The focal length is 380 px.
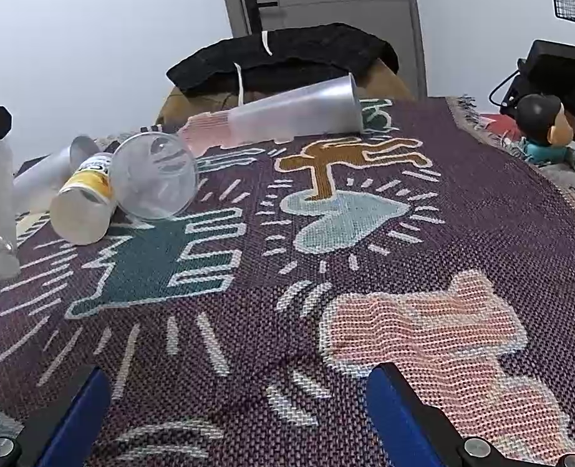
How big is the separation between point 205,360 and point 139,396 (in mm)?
41

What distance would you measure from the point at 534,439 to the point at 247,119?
0.509 m

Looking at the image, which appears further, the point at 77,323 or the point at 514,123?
the point at 514,123

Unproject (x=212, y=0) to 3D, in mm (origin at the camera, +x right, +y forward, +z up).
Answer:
(-308, 1535, 1094)

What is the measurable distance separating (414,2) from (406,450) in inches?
76.87

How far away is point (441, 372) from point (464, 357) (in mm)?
16

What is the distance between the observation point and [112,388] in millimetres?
181

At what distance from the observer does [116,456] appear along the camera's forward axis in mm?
143

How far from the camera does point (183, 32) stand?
1.606m

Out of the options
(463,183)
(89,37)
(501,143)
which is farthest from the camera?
(89,37)

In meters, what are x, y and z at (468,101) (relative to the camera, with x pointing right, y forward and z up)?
(0.292, 0.540, 0.211)

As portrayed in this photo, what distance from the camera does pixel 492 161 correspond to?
37.1 cm

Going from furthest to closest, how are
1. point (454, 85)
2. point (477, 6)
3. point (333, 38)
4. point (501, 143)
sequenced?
point (454, 85) → point (477, 6) → point (333, 38) → point (501, 143)

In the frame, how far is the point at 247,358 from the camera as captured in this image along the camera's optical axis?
0.192 metres

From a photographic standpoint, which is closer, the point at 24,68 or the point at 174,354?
the point at 174,354

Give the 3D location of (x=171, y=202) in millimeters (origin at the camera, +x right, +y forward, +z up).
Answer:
(-110, 355, 30)

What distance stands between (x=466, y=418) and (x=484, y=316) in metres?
0.068

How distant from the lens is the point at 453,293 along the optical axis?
21.0cm

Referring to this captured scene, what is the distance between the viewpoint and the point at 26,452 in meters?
0.057

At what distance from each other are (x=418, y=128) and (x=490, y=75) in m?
0.860

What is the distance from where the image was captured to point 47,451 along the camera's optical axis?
0.060m

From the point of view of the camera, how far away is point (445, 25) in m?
1.313

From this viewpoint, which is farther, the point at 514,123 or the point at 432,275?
the point at 514,123
